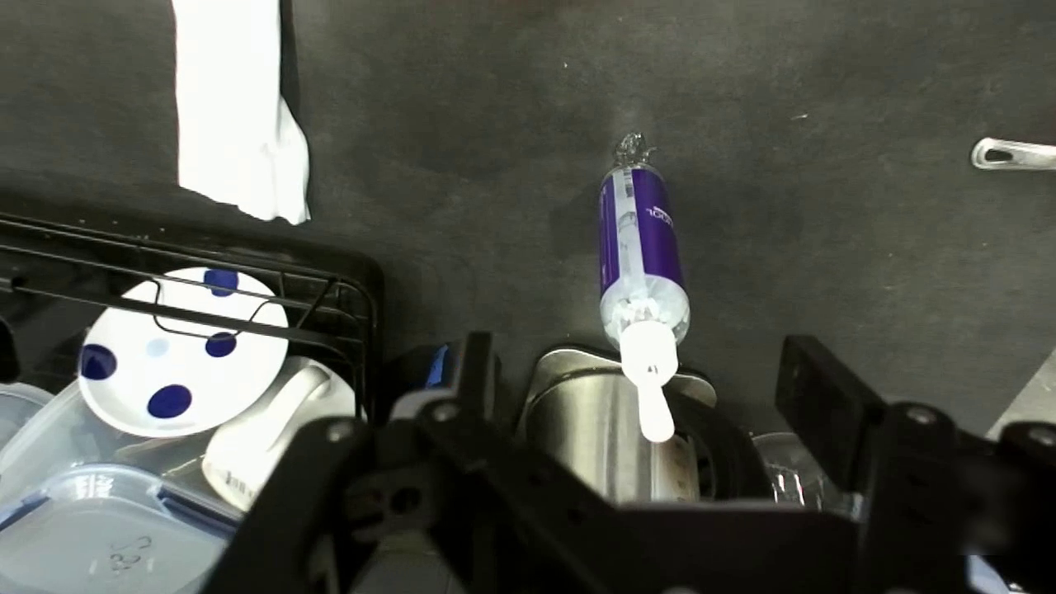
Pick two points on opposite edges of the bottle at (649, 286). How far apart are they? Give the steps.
Actual size ≈ 4.3 cm
Endpoints: (602, 296), (682, 280)
Apparent size = √((682 - 602)² + (296 - 280)²) = 82 px
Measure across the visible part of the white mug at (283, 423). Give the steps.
Actual size ≈ 12.2 cm
Endpoints: (216, 490), (333, 374)
Apparent size = √((333 - 216)² + (490 - 374)²) = 165 px
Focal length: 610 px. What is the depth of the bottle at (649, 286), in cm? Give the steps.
Depth = focal length · actual size / apparent size = 610 · 4.3 / 82 = 32.0 cm
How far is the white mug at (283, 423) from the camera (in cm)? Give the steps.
Depth = focal length · actual size / apparent size = 610 · 12.2 / 165 = 45.1 cm
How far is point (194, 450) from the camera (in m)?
0.462
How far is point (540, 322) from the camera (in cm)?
52.2
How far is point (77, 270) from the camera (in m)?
0.454
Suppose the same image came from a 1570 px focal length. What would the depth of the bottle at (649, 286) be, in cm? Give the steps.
Depth = focal length · actual size / apparent size = 1570 · 4.3 / 82 = 82.3 cm
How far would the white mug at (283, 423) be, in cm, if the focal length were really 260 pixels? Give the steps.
Depth = focal length · actual size / apparent size = 260 · 12.2 / 165 = 19.2 cm
